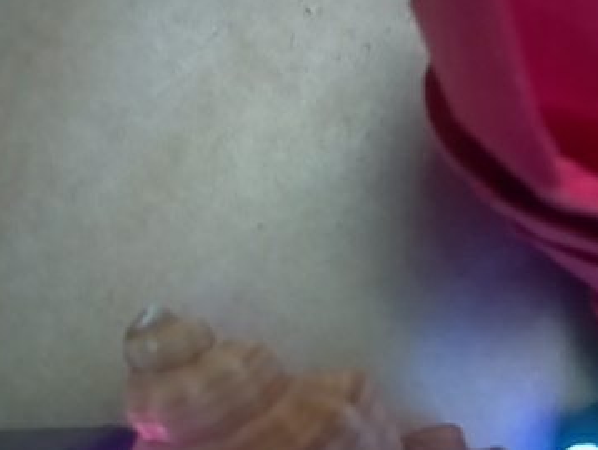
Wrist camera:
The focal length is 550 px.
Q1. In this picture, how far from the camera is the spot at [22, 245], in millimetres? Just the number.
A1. 65

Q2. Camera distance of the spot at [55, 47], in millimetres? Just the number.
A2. 67

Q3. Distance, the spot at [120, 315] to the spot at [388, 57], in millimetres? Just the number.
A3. 43

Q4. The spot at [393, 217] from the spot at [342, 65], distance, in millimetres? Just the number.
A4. 19

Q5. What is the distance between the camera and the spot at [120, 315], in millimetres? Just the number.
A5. 63

